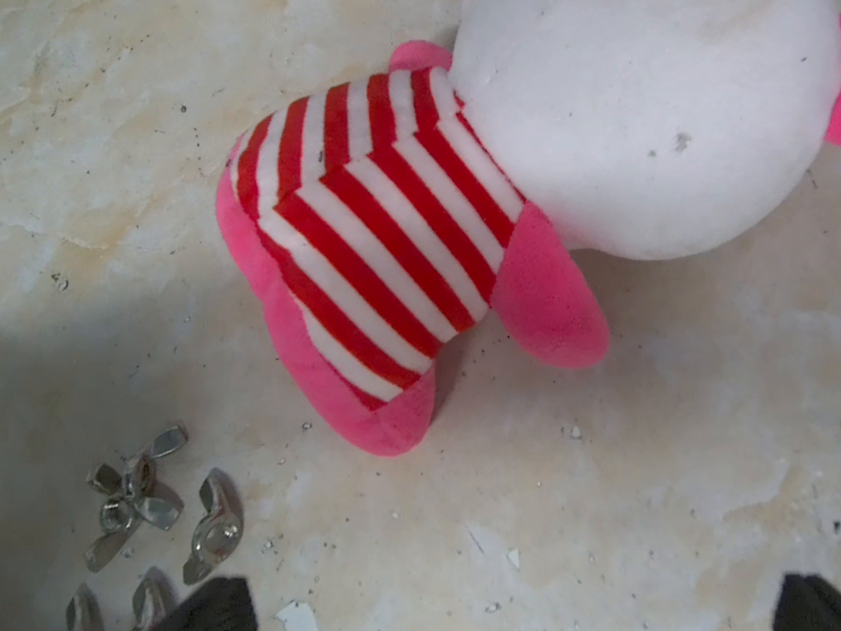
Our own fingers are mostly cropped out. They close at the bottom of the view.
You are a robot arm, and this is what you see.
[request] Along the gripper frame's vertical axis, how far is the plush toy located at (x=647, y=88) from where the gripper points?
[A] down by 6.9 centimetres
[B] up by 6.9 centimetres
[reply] [B]
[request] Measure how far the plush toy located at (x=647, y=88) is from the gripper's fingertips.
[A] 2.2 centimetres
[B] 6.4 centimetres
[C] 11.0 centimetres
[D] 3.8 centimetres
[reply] [C]
